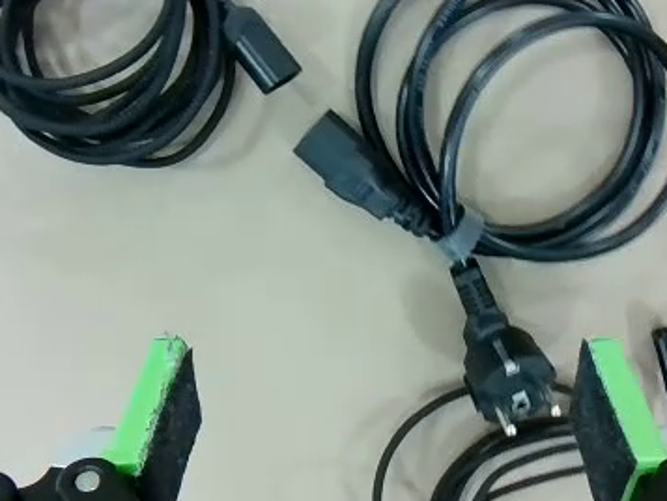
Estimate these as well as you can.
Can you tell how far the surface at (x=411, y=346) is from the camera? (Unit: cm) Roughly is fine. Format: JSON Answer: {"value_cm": 30}
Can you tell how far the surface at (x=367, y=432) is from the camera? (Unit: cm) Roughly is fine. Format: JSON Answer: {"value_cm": 31}
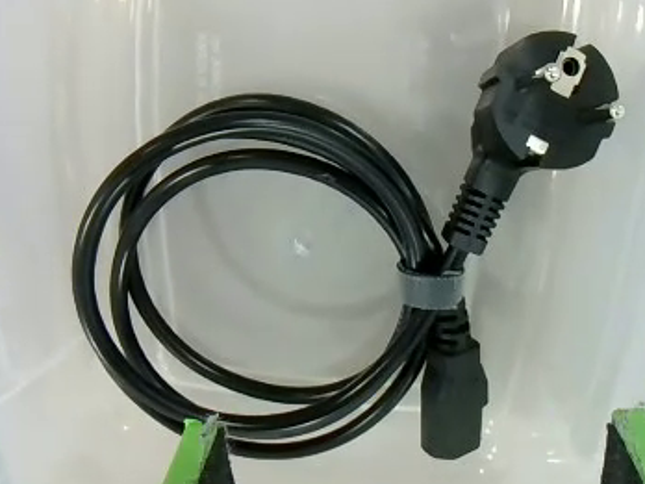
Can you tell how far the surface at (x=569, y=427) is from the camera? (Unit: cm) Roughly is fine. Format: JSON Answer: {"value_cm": 26}
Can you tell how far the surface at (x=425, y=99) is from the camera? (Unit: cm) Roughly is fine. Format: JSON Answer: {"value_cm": 21}
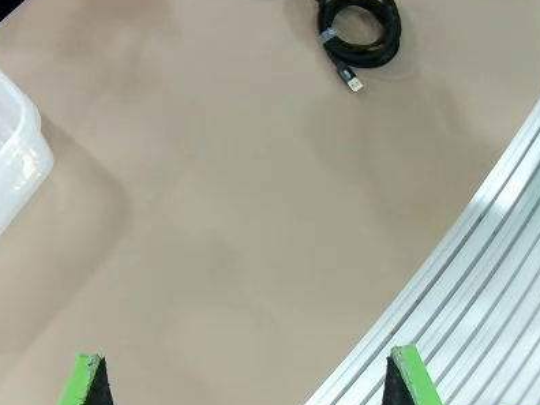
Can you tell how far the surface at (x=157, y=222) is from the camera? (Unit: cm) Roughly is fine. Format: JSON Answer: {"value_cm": 49}
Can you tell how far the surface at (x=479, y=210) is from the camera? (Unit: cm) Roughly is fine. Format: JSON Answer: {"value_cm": 66}
